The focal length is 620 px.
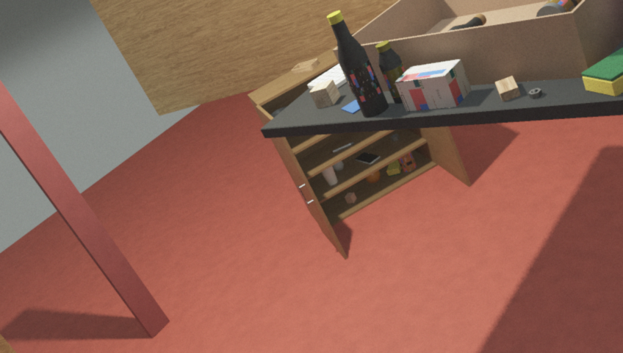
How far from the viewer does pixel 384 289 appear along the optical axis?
2380 mm

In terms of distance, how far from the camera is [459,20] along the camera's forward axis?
5.396 ft

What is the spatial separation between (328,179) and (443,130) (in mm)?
612

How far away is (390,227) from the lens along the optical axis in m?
2.732

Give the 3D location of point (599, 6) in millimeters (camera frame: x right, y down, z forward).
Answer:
(497, -294, 1076)

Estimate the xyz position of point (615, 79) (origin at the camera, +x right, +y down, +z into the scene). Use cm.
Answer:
(47.0, -15.1, 96.5)

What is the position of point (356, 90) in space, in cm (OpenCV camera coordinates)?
(9.6, -18.4, 132.5)

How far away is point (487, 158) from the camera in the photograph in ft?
9.421

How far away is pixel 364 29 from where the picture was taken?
1.541 metres

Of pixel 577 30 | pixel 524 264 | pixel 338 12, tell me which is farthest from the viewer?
pixel 524 264

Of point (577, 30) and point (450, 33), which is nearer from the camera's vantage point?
point (577, 30)

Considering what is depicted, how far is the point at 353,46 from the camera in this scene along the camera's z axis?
4.224 ft

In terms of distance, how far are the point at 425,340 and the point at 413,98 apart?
1.073 metres

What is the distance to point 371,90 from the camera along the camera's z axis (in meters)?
1.320

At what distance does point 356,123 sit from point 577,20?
0.502 m

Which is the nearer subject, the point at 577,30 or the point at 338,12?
the point at 577,30

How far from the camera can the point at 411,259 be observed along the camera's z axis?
247.0cm

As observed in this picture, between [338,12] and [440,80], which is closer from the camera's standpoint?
[440,80]

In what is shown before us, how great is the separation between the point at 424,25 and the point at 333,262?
4.254ft

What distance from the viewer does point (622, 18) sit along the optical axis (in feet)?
3.714

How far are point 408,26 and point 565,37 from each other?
0.628 meters

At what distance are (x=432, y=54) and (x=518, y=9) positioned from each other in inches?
15.08

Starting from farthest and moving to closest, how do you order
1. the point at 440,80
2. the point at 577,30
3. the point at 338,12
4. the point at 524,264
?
the point at 524,264 → the point at 338,12 → the point at 440,80 → the point at 577,30
